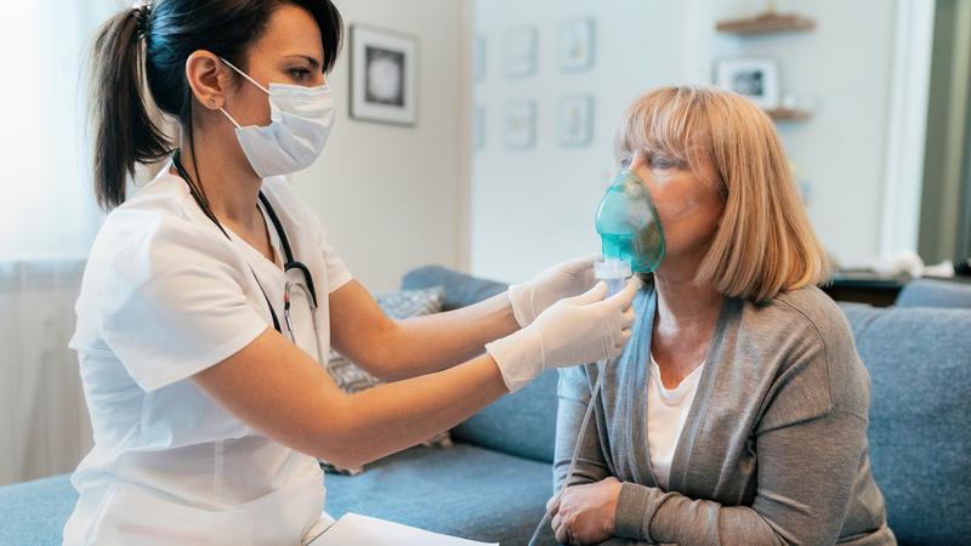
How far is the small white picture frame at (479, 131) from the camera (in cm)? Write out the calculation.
Edges: (478, 105), (478, 151)
True size ≈ 33.7 cm
Size in pixels = 151 - 105 = 46 px
Focal length ≈ 810 px
Distance = focal length × true size / size in pixels = 810 × 33.7 / 46 = 593.4 cm
